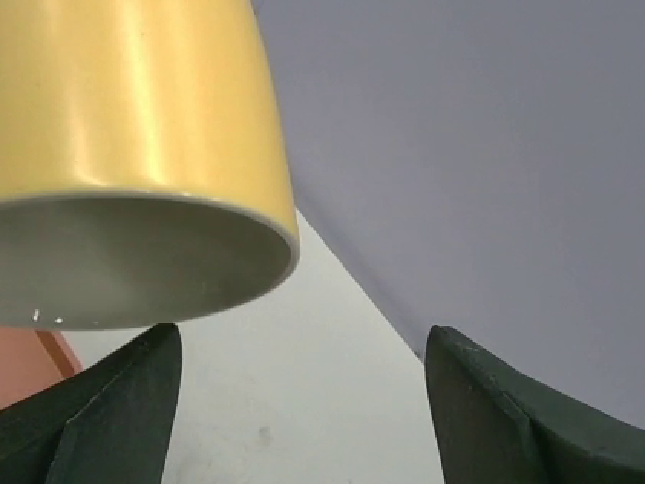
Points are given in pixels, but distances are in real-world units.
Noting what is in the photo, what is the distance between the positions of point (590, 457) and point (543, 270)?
625 mm

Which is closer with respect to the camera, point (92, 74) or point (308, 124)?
point (92, 74)

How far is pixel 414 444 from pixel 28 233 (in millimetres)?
588

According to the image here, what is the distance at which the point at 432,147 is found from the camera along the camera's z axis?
28.34 inches

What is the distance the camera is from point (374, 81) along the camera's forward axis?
756 mm

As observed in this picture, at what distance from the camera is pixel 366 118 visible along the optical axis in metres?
0.779

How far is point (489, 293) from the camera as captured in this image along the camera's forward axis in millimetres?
709

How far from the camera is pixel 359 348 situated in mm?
731

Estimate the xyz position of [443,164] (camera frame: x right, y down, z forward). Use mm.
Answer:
(142, -90, 714)

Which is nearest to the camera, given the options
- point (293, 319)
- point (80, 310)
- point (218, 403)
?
point (80, 310)

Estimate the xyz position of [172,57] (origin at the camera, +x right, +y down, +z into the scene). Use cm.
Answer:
(-2.9, -3.5, 11.7)

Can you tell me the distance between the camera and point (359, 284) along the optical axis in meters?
0.843

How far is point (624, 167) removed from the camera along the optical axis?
0.577 meters

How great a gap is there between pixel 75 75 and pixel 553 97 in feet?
1.912

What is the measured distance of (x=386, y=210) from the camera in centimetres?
78.9

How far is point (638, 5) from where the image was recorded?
0.539m

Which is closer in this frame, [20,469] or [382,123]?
[20,469]

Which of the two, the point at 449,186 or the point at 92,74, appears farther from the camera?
the point at 449,186

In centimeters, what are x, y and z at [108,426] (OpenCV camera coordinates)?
(-3.5, 3.0, 9.5)

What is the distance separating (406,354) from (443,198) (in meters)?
0.203

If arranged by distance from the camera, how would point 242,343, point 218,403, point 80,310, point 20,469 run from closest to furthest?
point 20,469
point 80,310
point 218,403
point 242,343

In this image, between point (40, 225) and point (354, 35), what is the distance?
66.0 cm

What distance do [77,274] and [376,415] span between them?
55.3 centimetres
